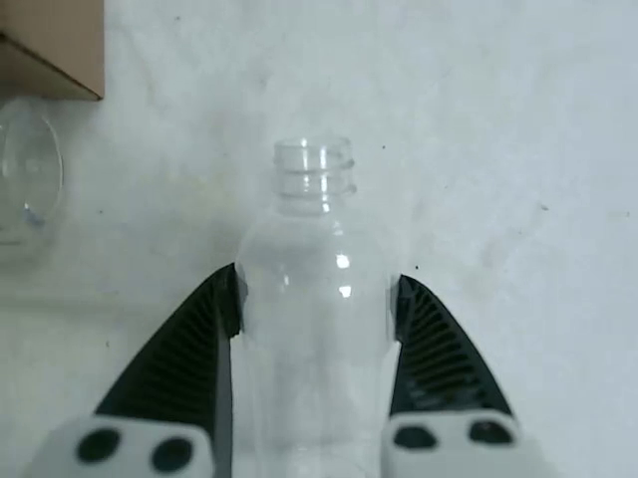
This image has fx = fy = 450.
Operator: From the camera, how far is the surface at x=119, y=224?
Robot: Close to 15.0 cm.
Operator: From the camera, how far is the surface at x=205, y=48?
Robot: Close to 15.1 cm.
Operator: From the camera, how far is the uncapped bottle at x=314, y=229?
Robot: Close to 15.1 cm.
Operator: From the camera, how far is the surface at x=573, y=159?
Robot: Close to 16.6 cm.
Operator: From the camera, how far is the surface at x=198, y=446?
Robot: Close to 7.4 cm.
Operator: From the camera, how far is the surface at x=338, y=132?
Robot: Close to 15.7 cm.
